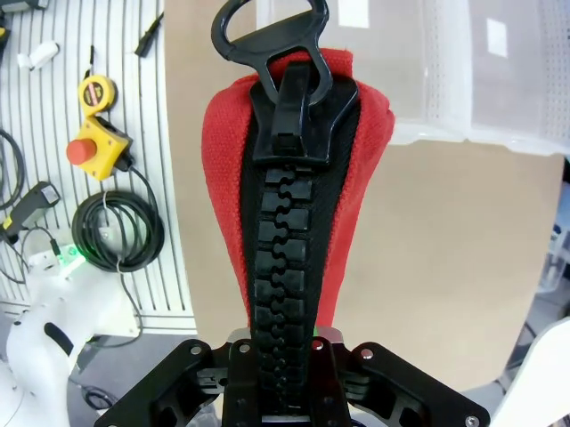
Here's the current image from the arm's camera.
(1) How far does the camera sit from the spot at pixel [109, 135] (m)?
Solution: roughly 0.424 m
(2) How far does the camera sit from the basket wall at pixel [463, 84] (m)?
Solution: roughly 0.278 m
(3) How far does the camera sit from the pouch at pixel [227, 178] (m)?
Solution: roughly 0.089 m
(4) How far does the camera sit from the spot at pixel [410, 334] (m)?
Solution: roughly 0.469 m
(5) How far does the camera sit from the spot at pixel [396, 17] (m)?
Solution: roughly 0.316 m
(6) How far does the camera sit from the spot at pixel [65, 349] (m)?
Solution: roughly 0.369 m
